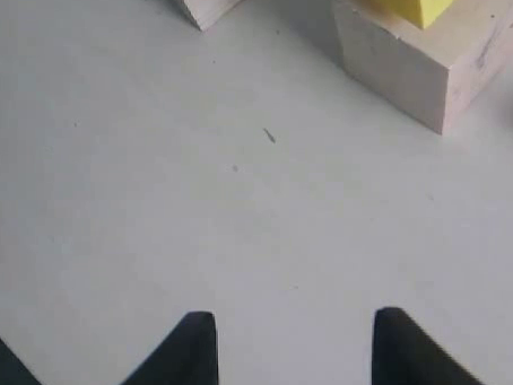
Prompt: From the camera's perspective, does the large block at (433, 70) sit right or left of the hand?
Response: right

Prompt: So the gripper's too close to the large block at (433, 70) — which way should it move in the image, up or down?
Response: down

